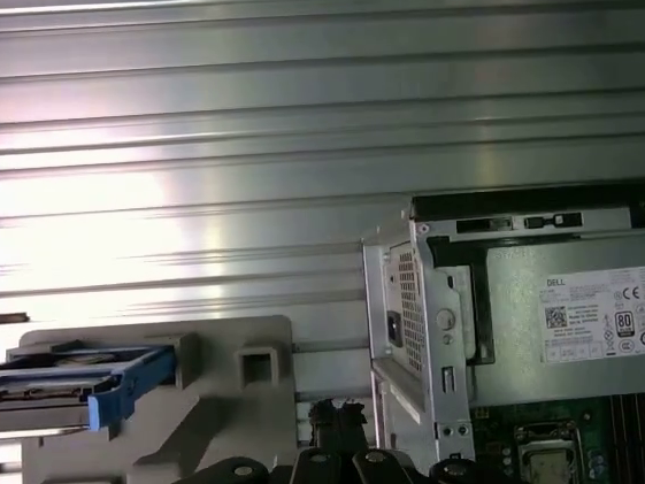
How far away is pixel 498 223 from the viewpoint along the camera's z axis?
0.701ft

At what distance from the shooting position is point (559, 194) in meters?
0.215

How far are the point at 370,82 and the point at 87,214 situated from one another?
26.1 centimetres

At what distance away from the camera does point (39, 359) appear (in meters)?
0.301

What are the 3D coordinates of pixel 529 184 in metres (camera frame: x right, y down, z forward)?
(0.175, -0.048, 0.389)

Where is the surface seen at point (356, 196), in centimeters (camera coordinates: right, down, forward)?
(2.8, -3.8, 38.1)

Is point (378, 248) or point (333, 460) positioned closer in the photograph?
point (333, 460)

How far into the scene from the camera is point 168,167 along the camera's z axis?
37.6 cm

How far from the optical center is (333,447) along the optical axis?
0.136m

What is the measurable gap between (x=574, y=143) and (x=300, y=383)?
12.14 inches

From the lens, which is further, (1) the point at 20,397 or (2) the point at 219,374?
(2) the point at 219,374

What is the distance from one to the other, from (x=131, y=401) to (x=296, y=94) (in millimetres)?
270

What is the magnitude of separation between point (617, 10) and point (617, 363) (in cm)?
34.3

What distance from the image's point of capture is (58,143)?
1.224 ft

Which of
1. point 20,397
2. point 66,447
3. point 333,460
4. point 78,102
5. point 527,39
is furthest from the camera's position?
point 527,39

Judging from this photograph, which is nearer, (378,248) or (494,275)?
(494,275)

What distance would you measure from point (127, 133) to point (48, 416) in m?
0.244

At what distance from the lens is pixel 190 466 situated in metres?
0.240

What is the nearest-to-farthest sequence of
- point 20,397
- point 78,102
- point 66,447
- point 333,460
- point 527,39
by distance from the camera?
point 333,460 → point 20,397 → point 66,447 → point 78,102 → point 527,39

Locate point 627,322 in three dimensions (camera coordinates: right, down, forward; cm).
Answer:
(14.8, 3.9, 22.3)

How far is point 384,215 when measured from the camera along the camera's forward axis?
0.380m

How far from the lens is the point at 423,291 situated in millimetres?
205

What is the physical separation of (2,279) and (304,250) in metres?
0.249
